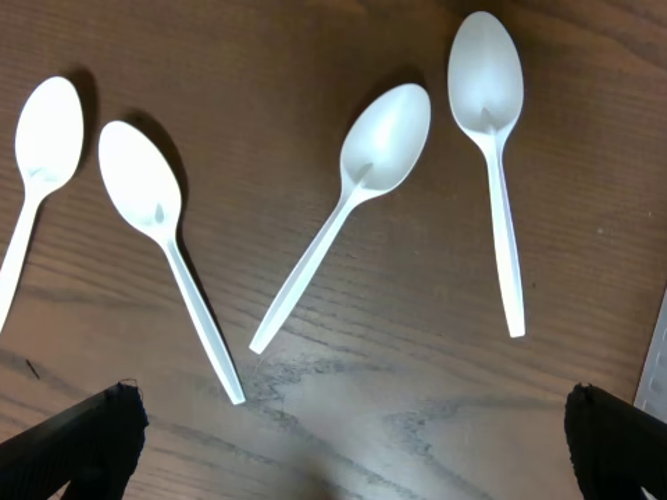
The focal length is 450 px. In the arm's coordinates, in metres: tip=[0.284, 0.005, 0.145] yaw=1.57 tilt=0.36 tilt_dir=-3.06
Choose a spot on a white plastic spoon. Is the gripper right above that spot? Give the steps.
White plastic spoon: at (384, 140)
Where the gripper would land: (356, 284)
Error right in the picture ≈ 0.014 m
Error up in the picture ≈ 0.077 m
Picture right, in the arm's axes = (cos(yaw), sin(yaw)) = (cos(1.57), sin(1.57)) = (0.001, 1.000)
Picture up, in the arm's axes = (-sin(yaw), cos(yaw)) = (-1.000, 0.001)
Move = error right × picture right + error up × picture up = 0.014 × (0.001, 1.000) + 0.077 × (-1.000, 0.001) = (-0.077, 0.014) m
Goal = tip + move = (0.284, 0.005) + (-0.077, 0.014) = (0.207, 0.019) m
Length of the move = √((-0.077)² + 0.014²) = 0.078 m
Lined up (within 0.02 m)? 0.078 ≥ 0.02, so no
